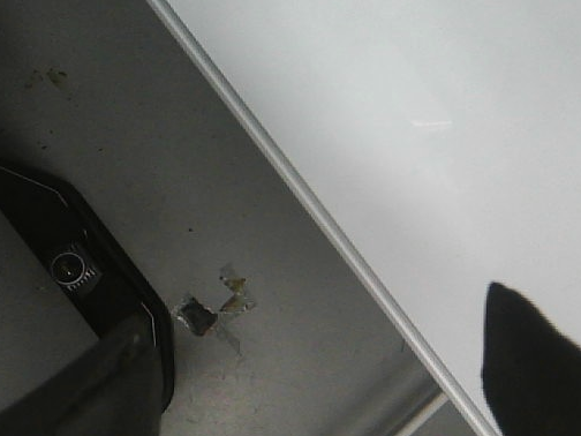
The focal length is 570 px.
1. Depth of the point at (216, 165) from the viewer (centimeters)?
about 115.5 cm
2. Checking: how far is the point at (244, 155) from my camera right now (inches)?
about 45.8 in
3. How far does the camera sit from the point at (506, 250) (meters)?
about 0.369 m
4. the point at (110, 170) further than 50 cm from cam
yes
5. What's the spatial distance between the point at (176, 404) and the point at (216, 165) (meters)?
about 0.464 m
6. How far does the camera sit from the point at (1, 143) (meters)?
about 1.104 m
